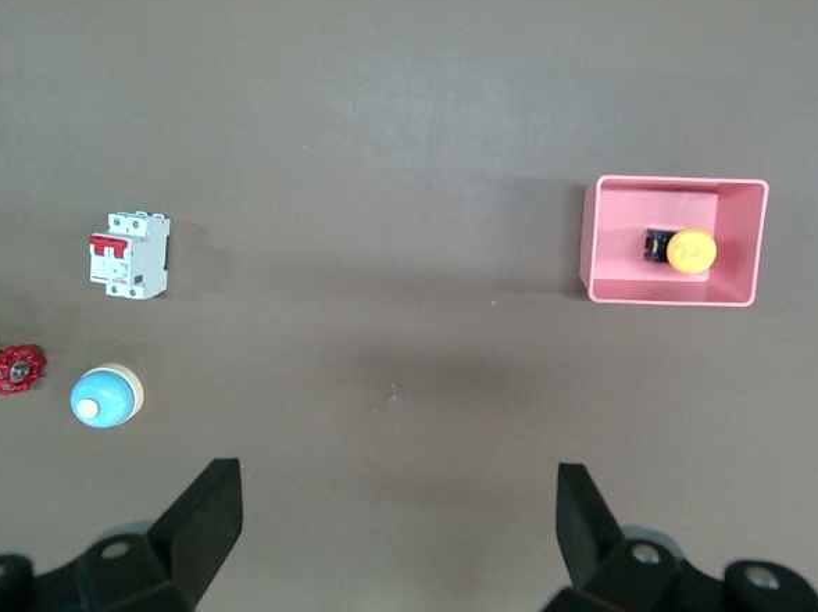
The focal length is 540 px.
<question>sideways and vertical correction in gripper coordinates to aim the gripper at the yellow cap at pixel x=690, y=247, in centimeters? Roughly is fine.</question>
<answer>right by 22 and up by 5</answer>
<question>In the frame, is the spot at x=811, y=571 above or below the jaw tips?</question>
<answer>below</answer>
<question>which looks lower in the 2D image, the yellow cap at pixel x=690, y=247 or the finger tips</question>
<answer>the finger tips</answer>
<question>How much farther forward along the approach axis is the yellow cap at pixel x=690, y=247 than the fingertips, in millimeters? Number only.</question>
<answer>284</answer>
